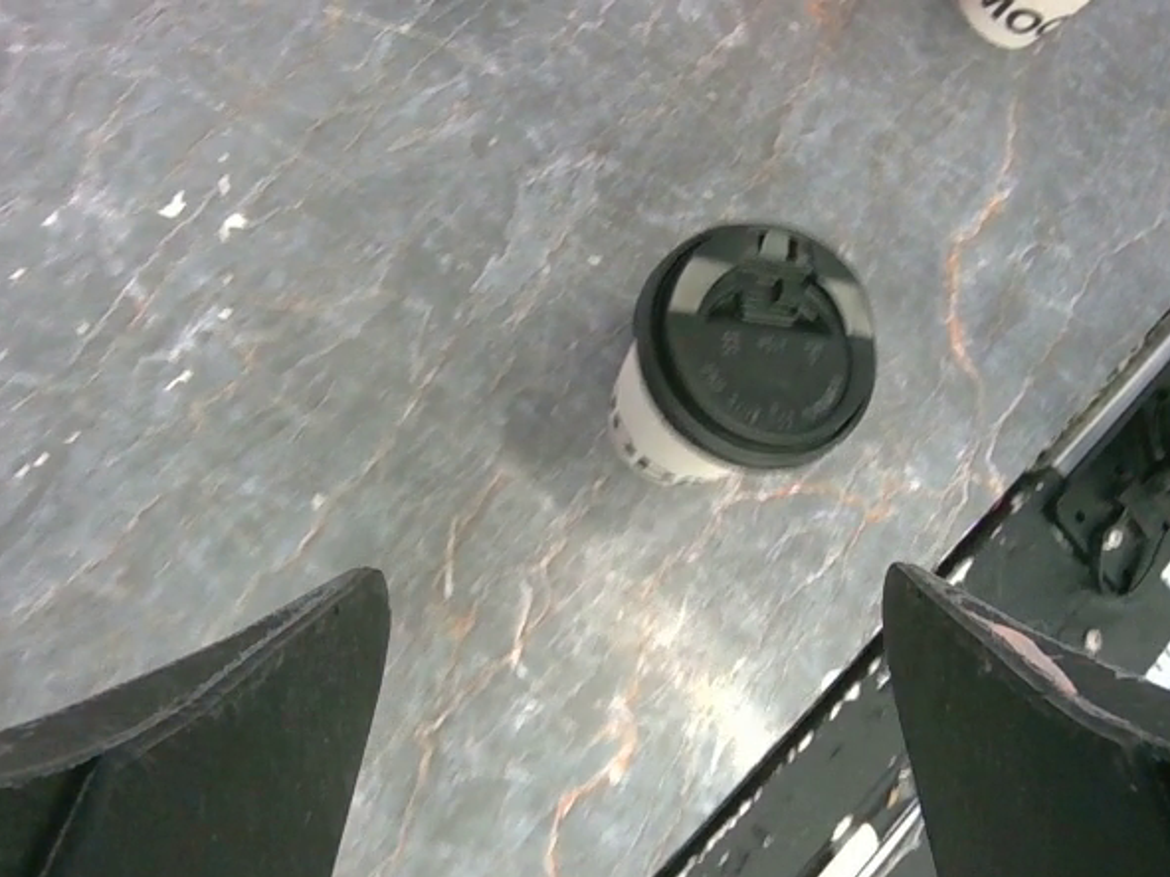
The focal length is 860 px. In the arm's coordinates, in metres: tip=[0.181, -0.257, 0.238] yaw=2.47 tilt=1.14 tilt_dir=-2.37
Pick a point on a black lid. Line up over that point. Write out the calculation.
Black lid: at (755, 327)
Going straight down, the gripper lands at: (496, 645)
Gap right in the image ~ 0.073 m
Gap up in the image ~ 0.103 m
Image right, in the arm's axes = (cos(yaw), sin(yaw)) = (cos(2.47), sin(2.47)) = (-0.783, 0.622)
Image up, in the arm's axes = (-sin(yaw), cos(yaw)) = (-0.622, -0.783)
Move = gap right * image right + gap up * image up = 0.073 * (-0.783, 0.622) + 0.103 * (-0.622, -0.783) = (-0.121, -0.035) m
Target = tip + move = (0.181, -0.257) + (-0.121, -0.035) = (0.060, -0.292) m
Distance to move = sqrt((-0.121)**2 + (-0.035)**2) = 0.126 m
Lined up already (within 0.02 m)? 0.126 >= 0.02, so no
